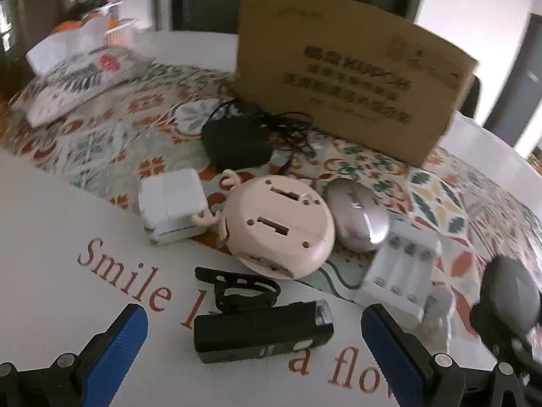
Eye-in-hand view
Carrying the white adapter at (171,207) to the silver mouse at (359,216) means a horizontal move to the right in the frame.
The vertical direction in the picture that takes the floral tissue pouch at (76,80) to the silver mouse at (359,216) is down.
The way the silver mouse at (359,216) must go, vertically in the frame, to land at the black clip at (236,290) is down.
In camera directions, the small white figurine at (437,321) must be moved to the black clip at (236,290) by 128 mm left, 25 mm up and 15 mm forward.
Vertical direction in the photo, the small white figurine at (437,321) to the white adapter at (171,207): up.
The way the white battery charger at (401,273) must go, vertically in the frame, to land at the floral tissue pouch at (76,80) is up.
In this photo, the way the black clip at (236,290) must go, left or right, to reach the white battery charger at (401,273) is right.
